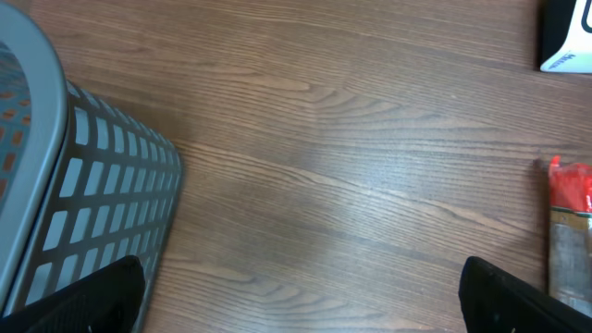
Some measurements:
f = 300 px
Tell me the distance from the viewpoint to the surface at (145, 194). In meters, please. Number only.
0.311

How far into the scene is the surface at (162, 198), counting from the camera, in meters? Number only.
0.357

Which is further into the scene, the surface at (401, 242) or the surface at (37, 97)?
surface at (401, 242)

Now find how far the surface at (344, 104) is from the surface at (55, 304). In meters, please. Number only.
0.406

